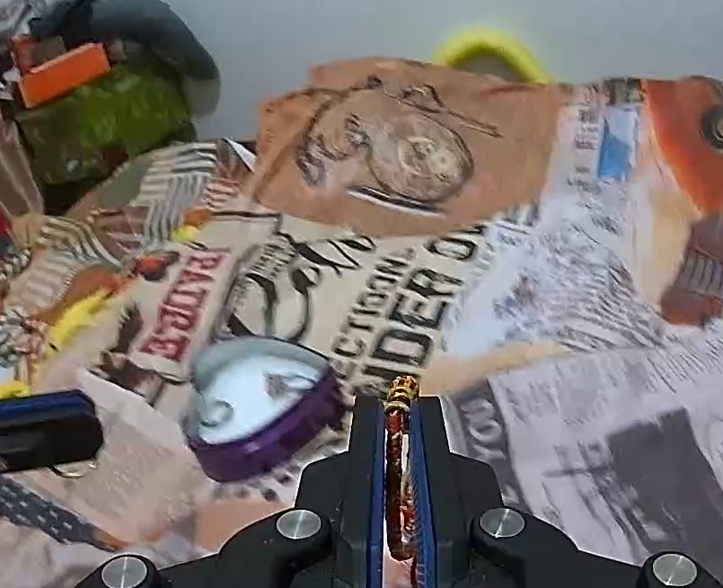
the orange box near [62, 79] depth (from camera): 54 inches
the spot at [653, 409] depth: 11 inches
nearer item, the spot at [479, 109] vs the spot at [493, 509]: the spot at [493, 509]
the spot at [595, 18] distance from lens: 47 inches
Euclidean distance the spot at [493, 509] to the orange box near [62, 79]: 67 inches
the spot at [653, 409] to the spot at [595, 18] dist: 50 inches
